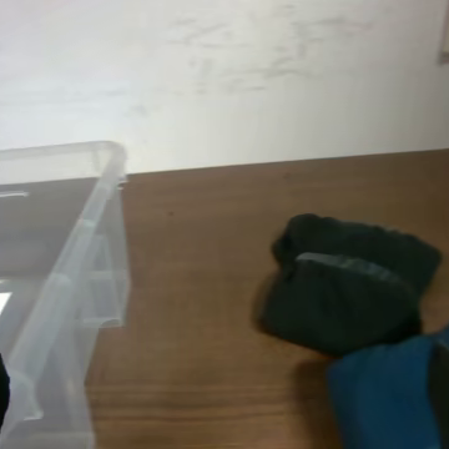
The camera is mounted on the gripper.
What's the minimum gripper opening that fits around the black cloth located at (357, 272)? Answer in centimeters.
around 10.7 centimeters
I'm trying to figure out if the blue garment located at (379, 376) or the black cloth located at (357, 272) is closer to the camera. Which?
the blue garment
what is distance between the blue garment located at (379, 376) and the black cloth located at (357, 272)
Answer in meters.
around 0.112 meters
